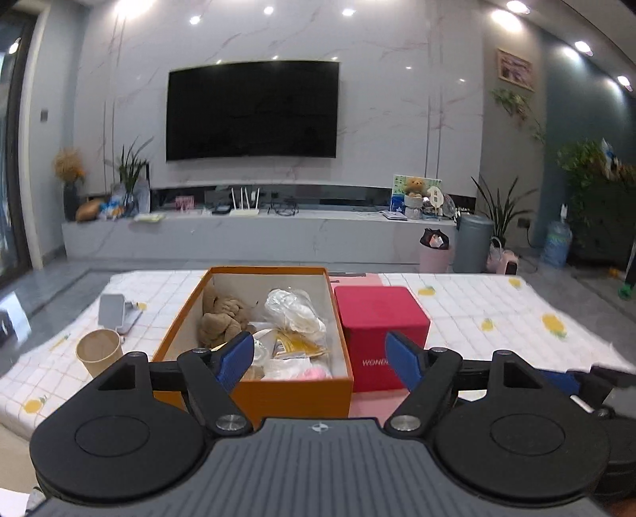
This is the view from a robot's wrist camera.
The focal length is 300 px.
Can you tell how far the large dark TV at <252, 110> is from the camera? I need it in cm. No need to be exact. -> 168 centimetres.
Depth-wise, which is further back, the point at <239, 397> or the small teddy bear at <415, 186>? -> The small teddy bear at <415, 186>.
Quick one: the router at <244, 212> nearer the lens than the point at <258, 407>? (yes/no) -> No.
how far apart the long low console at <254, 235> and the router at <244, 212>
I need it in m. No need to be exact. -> 0.18 metres.
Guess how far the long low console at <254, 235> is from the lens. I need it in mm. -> 1841 millimetres.
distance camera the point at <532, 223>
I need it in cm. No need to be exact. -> 219 centimetres.
